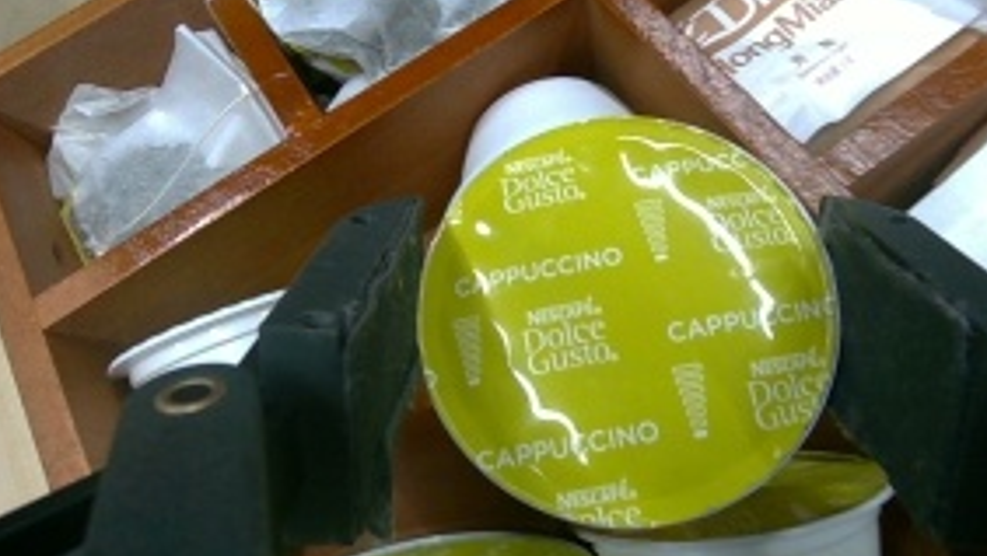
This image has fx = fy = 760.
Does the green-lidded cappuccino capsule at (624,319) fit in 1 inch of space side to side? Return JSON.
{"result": false}

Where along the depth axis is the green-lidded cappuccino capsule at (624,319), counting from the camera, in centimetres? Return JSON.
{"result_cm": 8.8}

